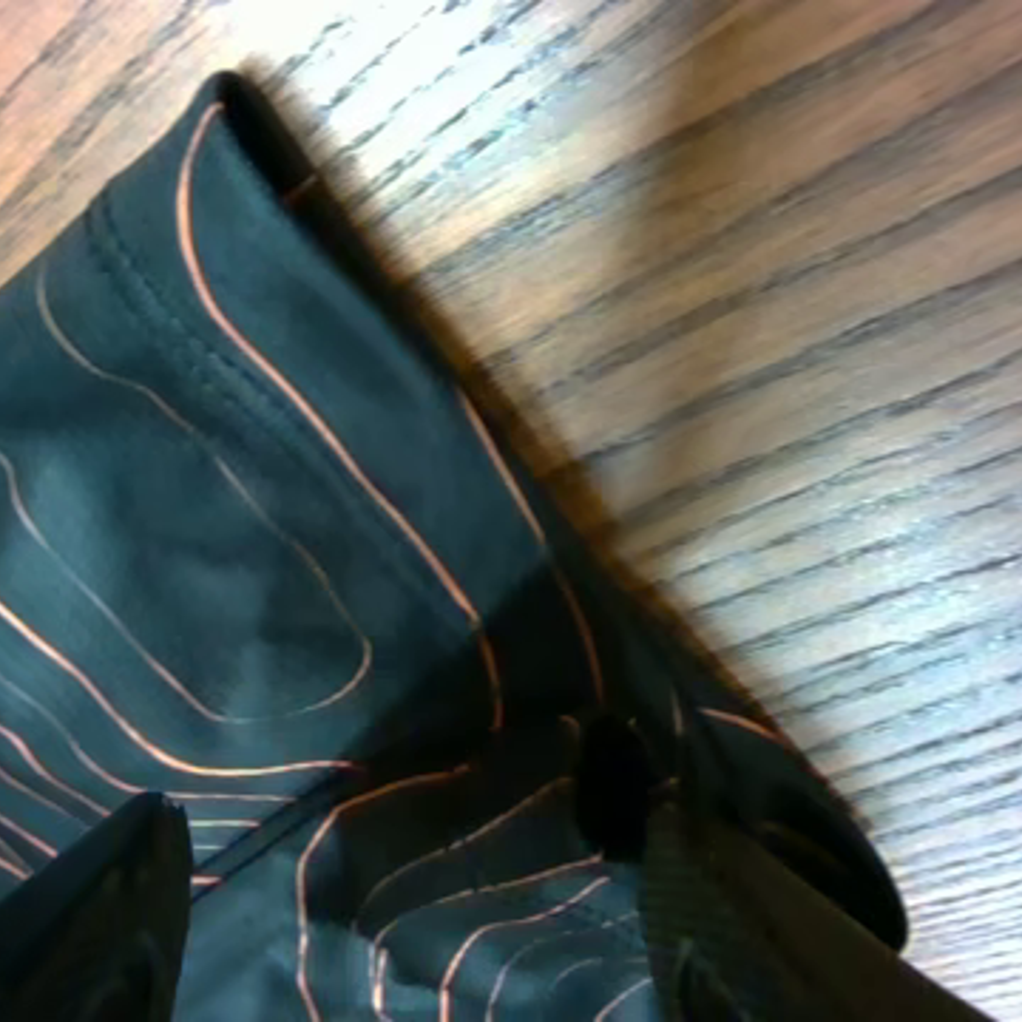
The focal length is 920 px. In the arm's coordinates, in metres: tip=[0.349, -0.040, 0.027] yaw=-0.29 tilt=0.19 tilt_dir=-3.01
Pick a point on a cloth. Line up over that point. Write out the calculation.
Cloth: pixel (171, 563)
Going straight down, the gripper lands at: (451, 669)
Offset right in the picture ≈ -0.036 m
Offset up in the picture ≈ 0.013 m
Picture right, in the arm's axes = (cos(yaw), sin(yaw)) = (cos(-0.29), sin(-0.29)) = (0.958, -0.286)
Picture up, in the arm's axes = (-sin(yaw), cos(yaw)) = (0.286, 0.958)
Move = offset right · picture right + offset up · picture up = -0.036 · (0.958, -0.286) + 0.013 · (0.286, 0.958) = (-0.031, 0.023) m
Target = tip + move = (0.349, -0.040) + (-0.031, 0.023) = (0.318, -0.017) m
Length of the move = √((-0.031)² + 0.023²) = 0.039 m
Already lined up (within 0.02 m)? 0.039 ≥ 0.02, so no
